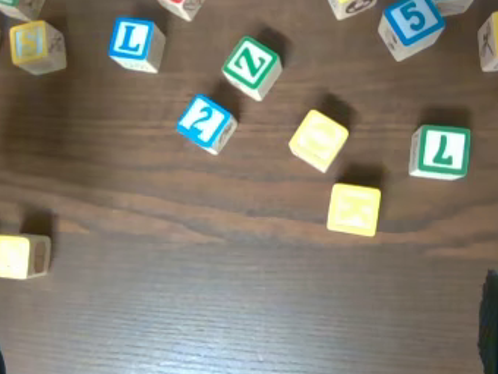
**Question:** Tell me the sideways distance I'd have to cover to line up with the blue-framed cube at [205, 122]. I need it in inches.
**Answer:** For the blue-framed cube at [205, 122]: 0.6in to the left.

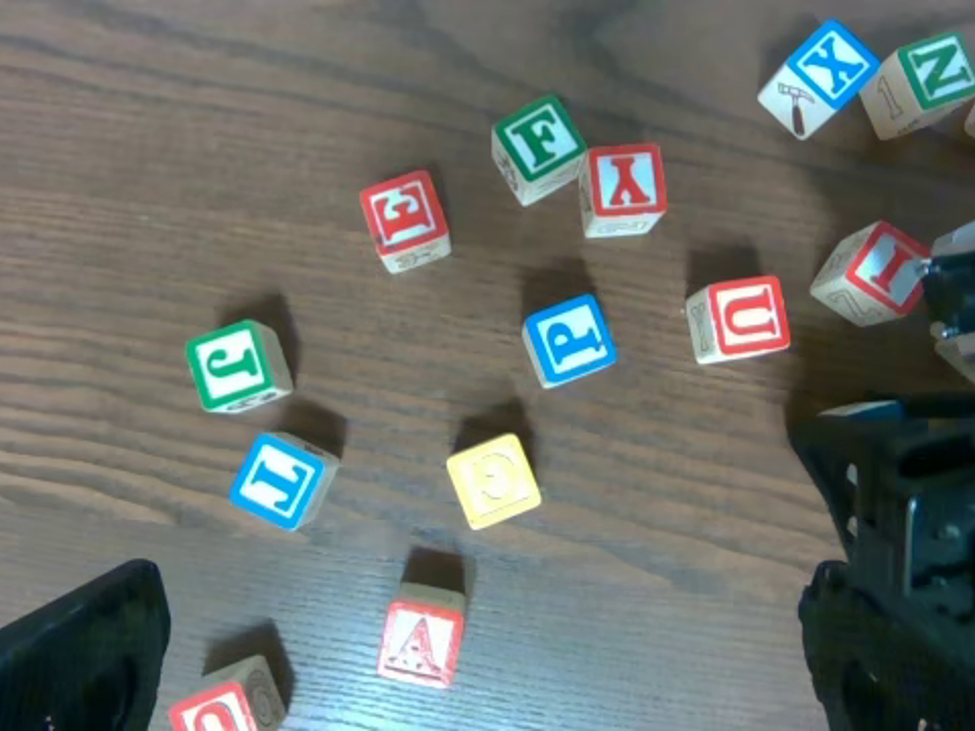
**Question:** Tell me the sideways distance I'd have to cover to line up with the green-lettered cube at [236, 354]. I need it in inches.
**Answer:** For the green-lettered cube at [236, 354]: 3.8in to the left.

